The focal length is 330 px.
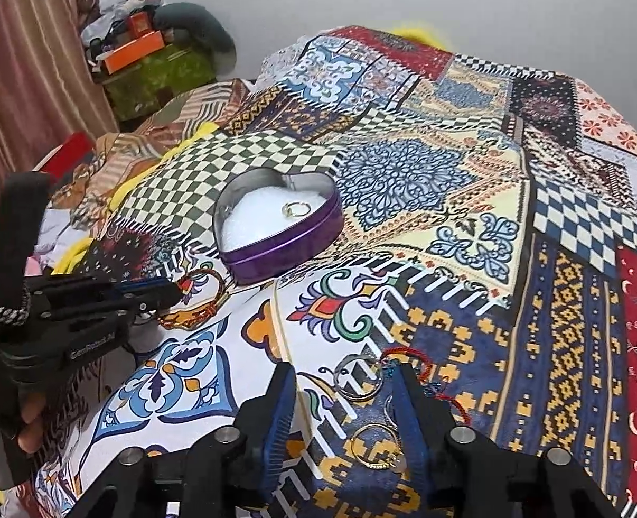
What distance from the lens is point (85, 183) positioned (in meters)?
0.722

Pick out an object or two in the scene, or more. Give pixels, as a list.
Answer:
- silver ring (358, 378)
- gold ring (376, 447)
- red cord (416, 353)

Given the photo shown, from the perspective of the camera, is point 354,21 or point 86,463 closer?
point 86,463

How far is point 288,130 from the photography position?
402 mm

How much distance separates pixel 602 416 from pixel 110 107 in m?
2.058

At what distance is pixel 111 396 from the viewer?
0.151 metres

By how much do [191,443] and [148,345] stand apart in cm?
10.9

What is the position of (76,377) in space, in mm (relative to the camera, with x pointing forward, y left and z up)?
(191, 193, -86)

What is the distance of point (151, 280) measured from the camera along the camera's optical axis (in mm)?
227

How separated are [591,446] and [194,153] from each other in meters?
0.449

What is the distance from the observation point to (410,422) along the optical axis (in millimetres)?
80

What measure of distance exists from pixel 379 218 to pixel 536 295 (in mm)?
131

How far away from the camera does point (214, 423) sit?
126 millimetres

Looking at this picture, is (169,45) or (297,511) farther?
(169,45)

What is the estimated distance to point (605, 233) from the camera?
7.45 inches

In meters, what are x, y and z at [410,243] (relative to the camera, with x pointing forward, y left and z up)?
(0.189, -0.055, 0.010)

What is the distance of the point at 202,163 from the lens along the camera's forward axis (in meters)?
0.336

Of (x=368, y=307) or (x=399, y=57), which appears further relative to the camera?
(x=399, y=57)
